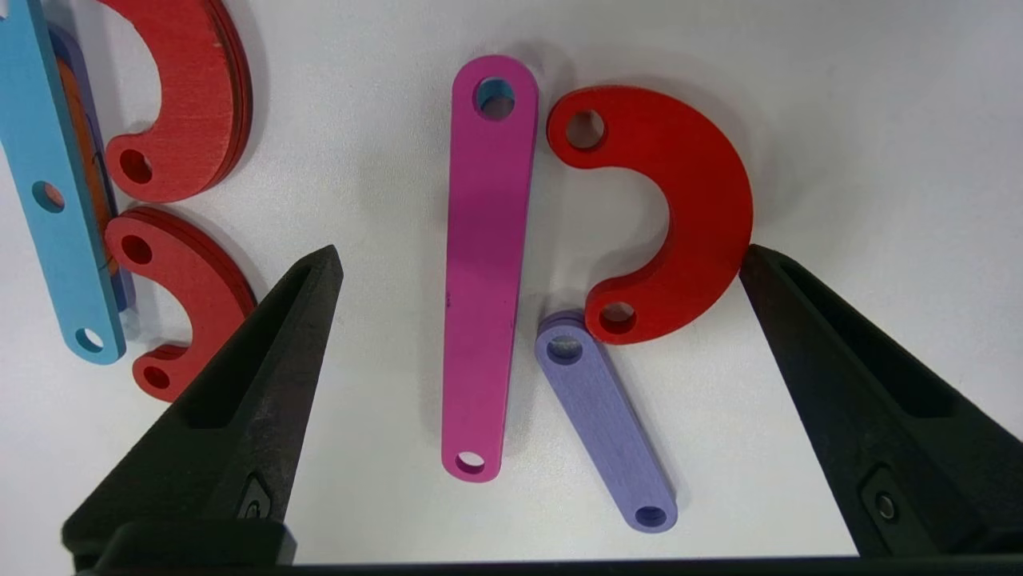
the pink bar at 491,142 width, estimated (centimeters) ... 2
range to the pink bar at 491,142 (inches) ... 5
